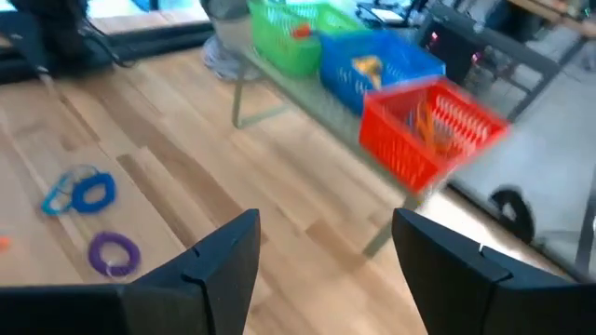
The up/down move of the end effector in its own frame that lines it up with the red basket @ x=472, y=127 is 2.8 cm down.
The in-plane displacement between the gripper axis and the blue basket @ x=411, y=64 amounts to 14.8 cm to the right and 4.1 cm up.
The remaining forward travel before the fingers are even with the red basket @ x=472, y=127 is 26.9 cm.
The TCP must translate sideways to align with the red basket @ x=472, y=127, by 19.7 cm to the right.
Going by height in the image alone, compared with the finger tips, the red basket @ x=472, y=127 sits higher.
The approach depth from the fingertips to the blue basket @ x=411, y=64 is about 37.8 cm.
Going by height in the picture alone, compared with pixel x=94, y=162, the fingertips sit lower.
